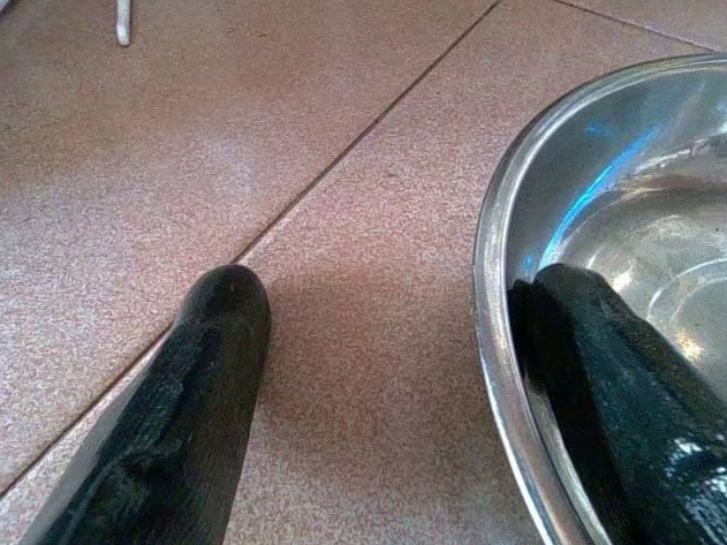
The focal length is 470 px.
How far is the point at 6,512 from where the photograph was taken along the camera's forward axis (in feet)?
0.300

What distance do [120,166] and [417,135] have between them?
0.092m

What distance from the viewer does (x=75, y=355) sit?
0.109 metres

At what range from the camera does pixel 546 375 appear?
0.272 feet

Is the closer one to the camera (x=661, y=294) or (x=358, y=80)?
(x=661, y=294)

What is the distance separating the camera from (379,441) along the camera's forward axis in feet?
0.324

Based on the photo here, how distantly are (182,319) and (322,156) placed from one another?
78 mm

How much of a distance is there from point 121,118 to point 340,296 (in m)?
0.097

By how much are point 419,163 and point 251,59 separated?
7.6 cm

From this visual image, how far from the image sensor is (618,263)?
120mm

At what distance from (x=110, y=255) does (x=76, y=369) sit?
1.24 inches

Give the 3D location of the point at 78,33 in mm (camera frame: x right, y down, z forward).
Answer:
(-106, -89, 172)

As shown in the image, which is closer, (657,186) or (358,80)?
(657,186)

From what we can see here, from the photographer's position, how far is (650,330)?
0.069 meters

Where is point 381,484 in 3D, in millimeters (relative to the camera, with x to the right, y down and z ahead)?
(4, 43, 94)

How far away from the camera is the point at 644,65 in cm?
11.6

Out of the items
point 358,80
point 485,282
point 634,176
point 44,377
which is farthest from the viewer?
point 358,80

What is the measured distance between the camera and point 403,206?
0.133m

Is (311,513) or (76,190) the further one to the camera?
(76,190)

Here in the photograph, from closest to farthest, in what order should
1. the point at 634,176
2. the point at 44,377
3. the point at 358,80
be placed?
the point at 44,377 < the point at 634,176 < the point at 358,80

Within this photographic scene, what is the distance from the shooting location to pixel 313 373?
10.7 centimetres

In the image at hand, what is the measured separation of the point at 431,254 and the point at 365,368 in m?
0.037

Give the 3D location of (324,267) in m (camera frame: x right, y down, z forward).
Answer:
(-0.010, -0.001, 0.122)
